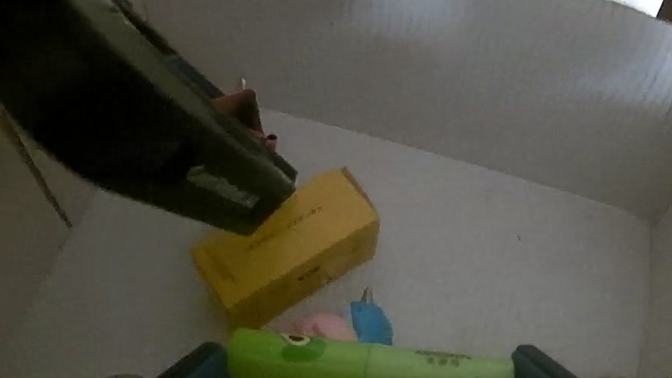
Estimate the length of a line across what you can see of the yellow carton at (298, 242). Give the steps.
Physical size ≈ 7.0 cm
Opposite edges: (211, 294), (370, 201)
Size in the image = √((370 − 211)² + (294 − 201)²) = 184 px
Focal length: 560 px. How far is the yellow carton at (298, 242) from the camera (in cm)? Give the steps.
Depth = focal length × physical size / size in the image = 560 × 7.0 / 184 = 21.3 cm
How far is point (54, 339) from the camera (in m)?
0.210
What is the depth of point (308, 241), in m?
0.207
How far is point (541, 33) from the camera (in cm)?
20.2
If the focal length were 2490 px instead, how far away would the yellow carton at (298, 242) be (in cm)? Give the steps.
Depth = focal length × physical size / size in the image = 2490 × 7.0 / 184 = 94.7 cm
